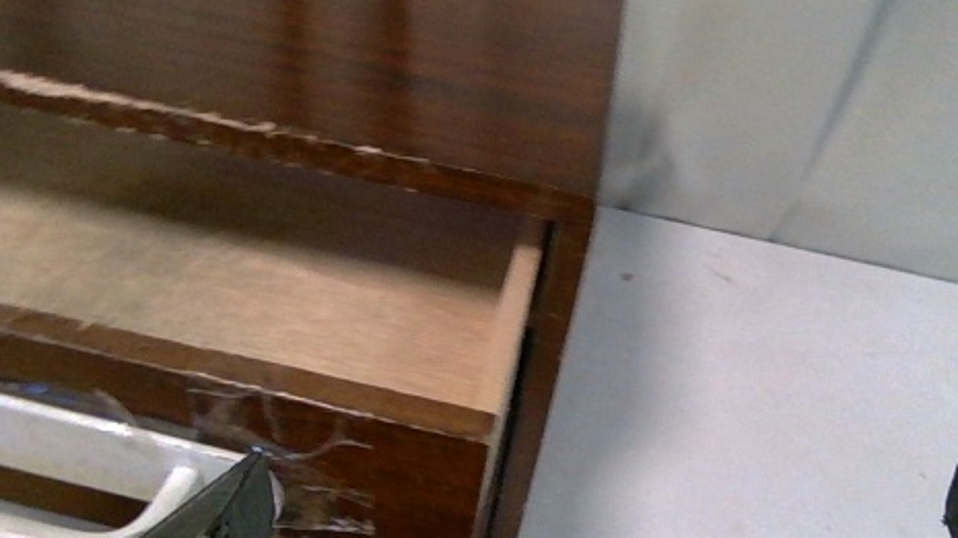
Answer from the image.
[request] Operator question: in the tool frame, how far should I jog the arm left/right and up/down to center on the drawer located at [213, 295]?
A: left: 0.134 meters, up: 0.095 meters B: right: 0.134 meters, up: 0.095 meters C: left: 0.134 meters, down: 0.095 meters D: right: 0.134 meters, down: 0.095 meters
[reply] C: left: 0.134 meters, down: 0.095 meters
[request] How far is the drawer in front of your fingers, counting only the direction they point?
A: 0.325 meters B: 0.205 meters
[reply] B: 0.205 meters
